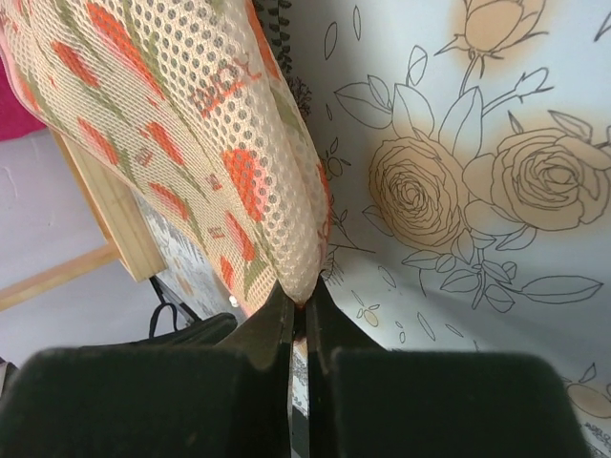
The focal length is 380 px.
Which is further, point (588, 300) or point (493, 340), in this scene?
point (493, 340)

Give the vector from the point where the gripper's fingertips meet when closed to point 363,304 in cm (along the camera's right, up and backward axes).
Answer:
(2.9, -1.5, -2.9)

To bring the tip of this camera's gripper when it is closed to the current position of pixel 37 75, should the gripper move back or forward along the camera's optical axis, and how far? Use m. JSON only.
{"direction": "forward", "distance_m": 0.028}

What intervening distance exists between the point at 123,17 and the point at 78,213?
2.438ft

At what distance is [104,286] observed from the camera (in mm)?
786

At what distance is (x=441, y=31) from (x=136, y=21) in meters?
0.08

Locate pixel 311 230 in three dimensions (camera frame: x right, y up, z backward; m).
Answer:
(0.002, 0.001, -0.111)

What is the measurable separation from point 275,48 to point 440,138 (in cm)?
7.8

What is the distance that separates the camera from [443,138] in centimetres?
10.5

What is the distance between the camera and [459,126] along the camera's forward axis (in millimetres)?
100

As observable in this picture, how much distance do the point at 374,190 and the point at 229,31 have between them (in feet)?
0.23

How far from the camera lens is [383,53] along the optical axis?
0.355 feet

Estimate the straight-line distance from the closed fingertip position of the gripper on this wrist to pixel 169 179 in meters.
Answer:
0.09

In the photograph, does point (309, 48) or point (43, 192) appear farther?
point (43, 192)

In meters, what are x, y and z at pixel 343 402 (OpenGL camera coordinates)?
(0.003, -0.015, -0.032)

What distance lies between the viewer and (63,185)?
71.5 centimetres

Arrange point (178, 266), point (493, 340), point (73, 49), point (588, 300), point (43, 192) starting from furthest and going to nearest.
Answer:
point (43, 192) > point (178, 266) > point (73, 49) > point (493, 340) > point (588, 300)

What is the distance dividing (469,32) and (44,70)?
0.18 m

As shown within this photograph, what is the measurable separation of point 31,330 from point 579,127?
904mm

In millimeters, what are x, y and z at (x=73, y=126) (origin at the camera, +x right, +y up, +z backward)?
(-120, 55, -192)

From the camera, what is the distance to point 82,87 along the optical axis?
166 millimetres

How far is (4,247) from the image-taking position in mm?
685

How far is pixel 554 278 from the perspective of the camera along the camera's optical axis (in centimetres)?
9.8

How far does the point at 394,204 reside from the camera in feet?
0.43

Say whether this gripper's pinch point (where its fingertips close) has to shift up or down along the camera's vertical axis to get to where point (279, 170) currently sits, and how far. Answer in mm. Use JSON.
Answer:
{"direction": "up", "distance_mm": 36}

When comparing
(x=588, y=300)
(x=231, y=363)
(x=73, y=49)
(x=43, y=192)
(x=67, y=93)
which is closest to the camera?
(x=231, y=363)

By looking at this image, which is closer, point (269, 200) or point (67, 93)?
point (269, 200)
